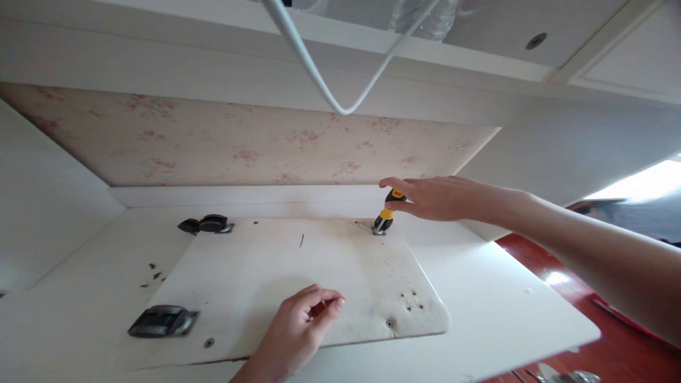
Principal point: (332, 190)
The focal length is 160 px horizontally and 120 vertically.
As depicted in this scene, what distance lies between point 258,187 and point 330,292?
0.485 metres

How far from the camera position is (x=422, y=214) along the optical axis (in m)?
0.220

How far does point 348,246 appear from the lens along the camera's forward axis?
1.267ft

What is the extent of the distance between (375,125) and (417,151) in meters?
0.222

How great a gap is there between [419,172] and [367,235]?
0.467 meters

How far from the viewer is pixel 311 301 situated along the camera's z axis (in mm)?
226

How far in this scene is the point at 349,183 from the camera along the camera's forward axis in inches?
25.92

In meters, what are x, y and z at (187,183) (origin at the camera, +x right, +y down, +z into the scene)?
(-0.479, -0.031, 0.545)

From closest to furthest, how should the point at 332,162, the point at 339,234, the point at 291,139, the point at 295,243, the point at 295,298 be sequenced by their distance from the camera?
1. the point at 295,298
2. the point at 295,243
3. the point at 339,234
4. the point at 291,139
5. the point at 332,162

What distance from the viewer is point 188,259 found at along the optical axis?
1.074ft

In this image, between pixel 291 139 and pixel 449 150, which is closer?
pixel 291 139

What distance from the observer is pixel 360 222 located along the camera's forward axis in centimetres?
45.9

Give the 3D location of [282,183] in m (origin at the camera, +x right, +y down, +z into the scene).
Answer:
(-0.179, -0.037, 0.603)

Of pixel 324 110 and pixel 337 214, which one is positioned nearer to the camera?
pixel 324 110

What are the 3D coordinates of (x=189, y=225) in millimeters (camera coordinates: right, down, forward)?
(-413, 134, 476)

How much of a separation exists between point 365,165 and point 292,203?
318 mm

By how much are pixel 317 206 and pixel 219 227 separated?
1.021 ft

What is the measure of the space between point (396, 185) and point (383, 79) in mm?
320

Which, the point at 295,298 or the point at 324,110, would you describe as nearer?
the point at 295,298

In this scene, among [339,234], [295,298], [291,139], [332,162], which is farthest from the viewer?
[332,162]

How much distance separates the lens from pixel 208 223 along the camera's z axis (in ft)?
1.173

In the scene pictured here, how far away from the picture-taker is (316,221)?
45.4 centimetres

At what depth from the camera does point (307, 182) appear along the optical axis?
0.620 m
